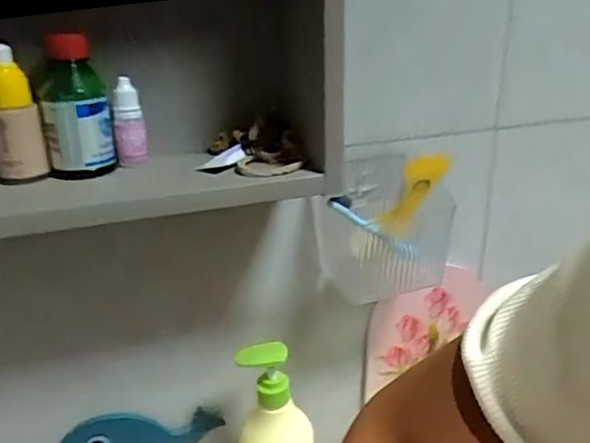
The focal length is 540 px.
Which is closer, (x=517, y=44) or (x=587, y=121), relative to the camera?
(x=517, y=44)

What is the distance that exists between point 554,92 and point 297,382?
42.8cm

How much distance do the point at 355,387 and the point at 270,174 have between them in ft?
1.147

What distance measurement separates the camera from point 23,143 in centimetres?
36.7

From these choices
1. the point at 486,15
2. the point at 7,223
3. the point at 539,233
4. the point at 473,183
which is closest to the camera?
the point at 7,223

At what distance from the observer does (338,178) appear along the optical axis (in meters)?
0.393

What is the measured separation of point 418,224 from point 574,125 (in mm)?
267

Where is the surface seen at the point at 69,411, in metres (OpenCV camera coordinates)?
(-0.225, 0.190, 0.539)

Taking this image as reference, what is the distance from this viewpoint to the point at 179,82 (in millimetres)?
439

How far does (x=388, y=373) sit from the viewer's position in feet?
2.076

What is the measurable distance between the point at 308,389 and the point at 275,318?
0.112 m

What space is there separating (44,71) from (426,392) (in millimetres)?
339

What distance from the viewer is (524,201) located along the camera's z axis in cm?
62.3

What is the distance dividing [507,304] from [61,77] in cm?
32.8

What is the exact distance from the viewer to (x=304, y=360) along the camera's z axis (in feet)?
1.984

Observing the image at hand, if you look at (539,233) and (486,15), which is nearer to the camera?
(486,15)

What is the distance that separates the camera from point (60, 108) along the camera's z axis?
0.364 meters

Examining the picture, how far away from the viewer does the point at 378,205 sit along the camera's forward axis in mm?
546

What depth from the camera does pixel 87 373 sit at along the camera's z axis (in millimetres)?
523

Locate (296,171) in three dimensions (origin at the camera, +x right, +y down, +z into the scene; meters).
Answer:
(0.001, -0.036, 0.389)

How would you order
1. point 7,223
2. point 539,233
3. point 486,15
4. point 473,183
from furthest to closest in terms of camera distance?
point 539,233, point 473,183, point 486,15, point 7,223

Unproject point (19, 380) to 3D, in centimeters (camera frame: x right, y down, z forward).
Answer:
(-25.9, 14.9, 50.7)

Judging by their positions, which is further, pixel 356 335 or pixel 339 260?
pixel 356 335
